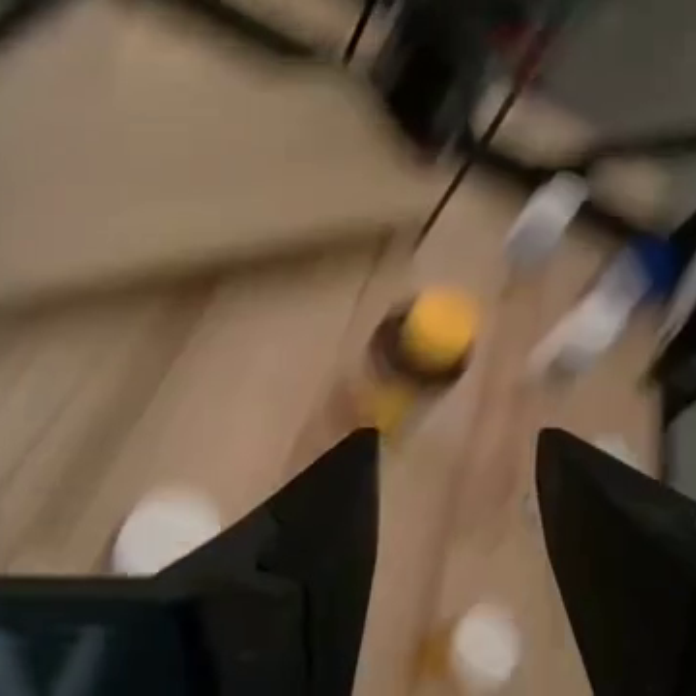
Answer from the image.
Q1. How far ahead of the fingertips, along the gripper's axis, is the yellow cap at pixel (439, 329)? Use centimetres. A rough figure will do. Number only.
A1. 30

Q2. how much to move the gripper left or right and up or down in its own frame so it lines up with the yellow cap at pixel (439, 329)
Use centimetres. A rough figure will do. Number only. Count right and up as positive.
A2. [1, -7]

